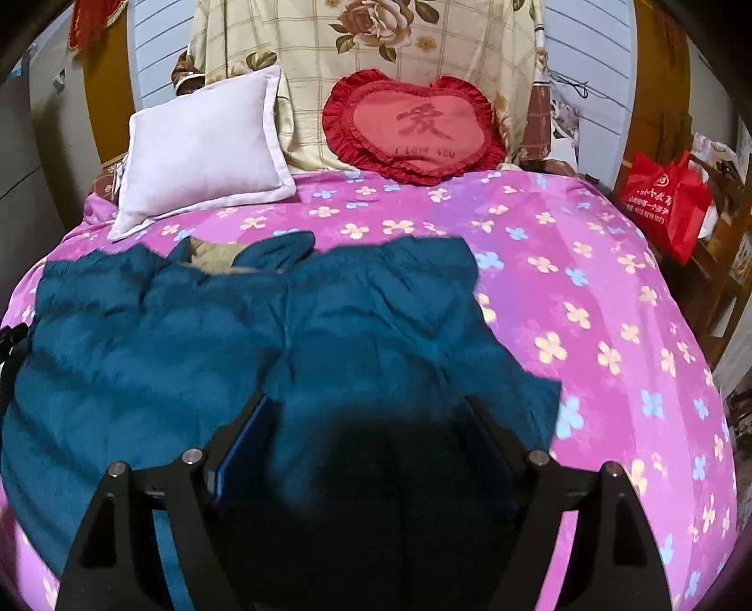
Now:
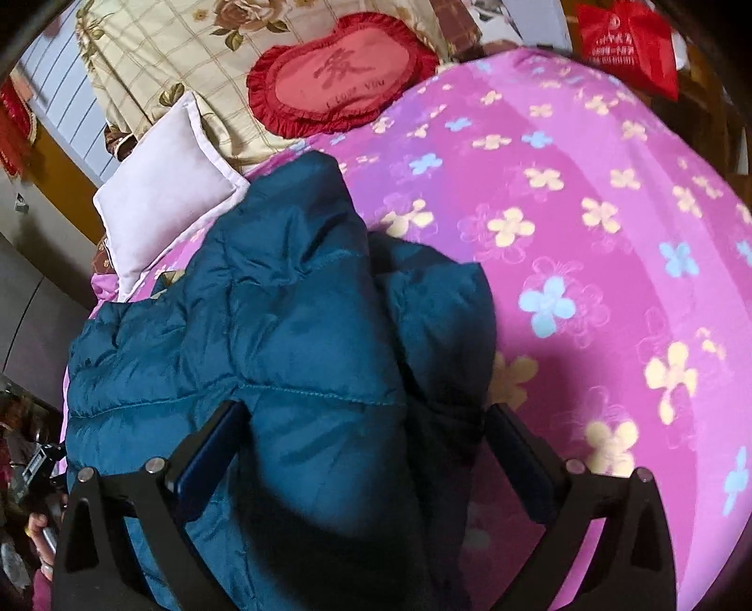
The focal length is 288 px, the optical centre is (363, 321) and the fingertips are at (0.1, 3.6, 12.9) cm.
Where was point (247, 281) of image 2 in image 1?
[396, 342]
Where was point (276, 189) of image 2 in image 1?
[435, 260]
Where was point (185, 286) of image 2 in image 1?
[286, 295]
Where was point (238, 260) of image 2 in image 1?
[383, 311]
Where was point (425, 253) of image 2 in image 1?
[506, 354]
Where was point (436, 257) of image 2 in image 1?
[512, 359]
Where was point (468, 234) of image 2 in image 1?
[522, 343]
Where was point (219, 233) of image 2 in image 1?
[361, 271]
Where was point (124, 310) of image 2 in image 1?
[161, 267]
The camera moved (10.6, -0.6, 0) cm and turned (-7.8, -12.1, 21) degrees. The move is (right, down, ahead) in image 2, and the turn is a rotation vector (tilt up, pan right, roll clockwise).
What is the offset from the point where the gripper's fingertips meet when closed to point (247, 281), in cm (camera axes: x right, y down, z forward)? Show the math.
Same point in image 1: (396, 342)
Lens distortion: small
Corrected for the turn = (396, 342) rotated by (7.8, 12.1, -21) degrees = (457, 278)
Parallax in x = 457 - 247 = 210 px
Pixels from centre = 457 - 363 = 94 px
Depth = (focal length * move right - pixels from centre * move ahead) / parallax = (288 * 10.6 - 94 * 0) / 210 = (3052.8 - 0) / 210 = 3052.8 / 210 = 14.5 cm
Right of the camera ~ -6.2 cm
Down from the camera ~ -2.1 cm
From the fingertips = (right, down, depth) - fingertips = (-6.2, -2.1, 14.5) - (0.1, 3.6, 12.9) = (-6.3, -5.7, 1.6) cm
If I closed now, would that point be between the fingertips? no
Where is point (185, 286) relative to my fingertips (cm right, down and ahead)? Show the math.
Same point in image 1: (286, 295)
Lens distortion: too large to triangulate
Estimated depth ~ 16.1 cm
Right of the camera ~ -11.6 cm
Down from the camera ~ -2.3 cm
From the fingertips = (right, down, depth) - fingertips = (-11.6, -2.3, 16.1) - (0.1, 3.6, 12.9) = (-11.7, -5.9, 3.2) cm
If I closed now, would that point be between the fingertips? no
